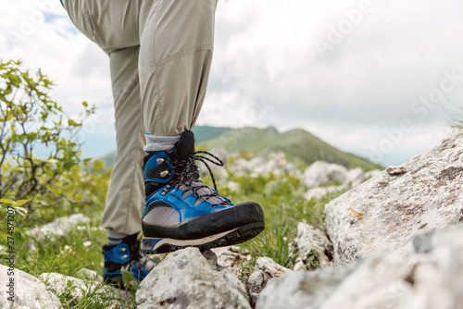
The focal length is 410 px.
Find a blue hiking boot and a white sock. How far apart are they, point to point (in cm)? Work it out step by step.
Blue hiking boot: at (191, 204), depth ≈ 79.1 cm
White sock: at (159, 142), depth ≈ 82.8 cm
Gap across the image ≈ 13.7 cm
Depth gap = 82.8 - 79.1 = 3.7 cm
Distance = sqrt(gap across the image^2 + depth gap^2) = sqrt(13.7^2 + 3.7^2) = 14.2 cm
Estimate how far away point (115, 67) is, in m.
1.074
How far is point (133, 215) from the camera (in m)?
1.035
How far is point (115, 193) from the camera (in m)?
1.045
